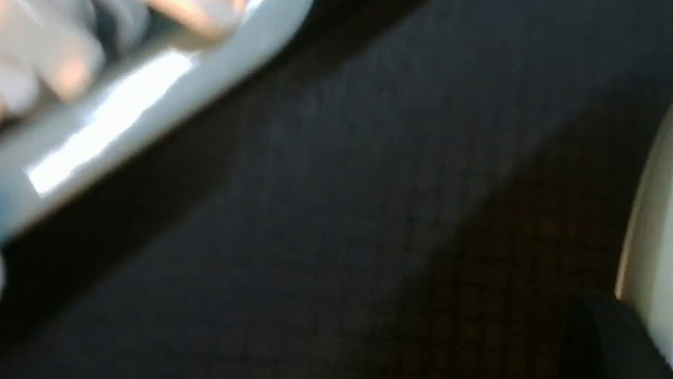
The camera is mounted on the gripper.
- depth at the point at (397, 377): 238 mm
- further back: the point at (379, 31) or the point at (111, 1): the point at (379, 31)
- the point at (295, 293) depth: 232 mm
- distance from the point at (271, 202) to the point at (295, 293): 32 mm
- which nearer the point at (271, 202) vs the point at (61, 155): the point at (61, 155)
- the point at (247, 335) depth from viewpoint: 227 mm
